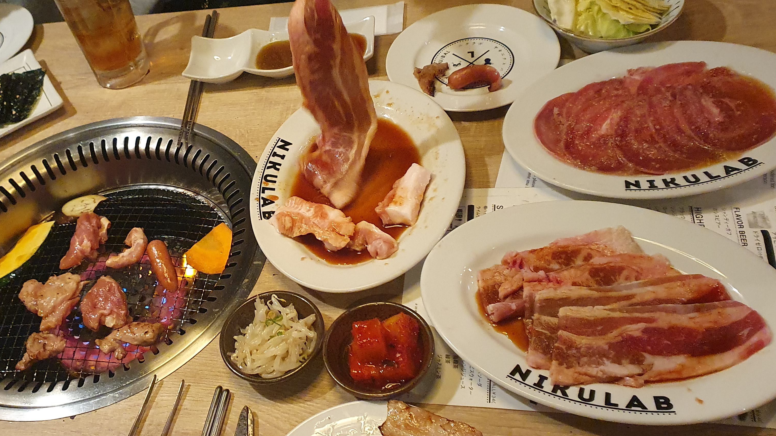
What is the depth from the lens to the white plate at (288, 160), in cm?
70.1
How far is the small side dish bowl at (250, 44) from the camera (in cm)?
84.2
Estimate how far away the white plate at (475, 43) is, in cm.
78.3
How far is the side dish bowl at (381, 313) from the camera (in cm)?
57.6
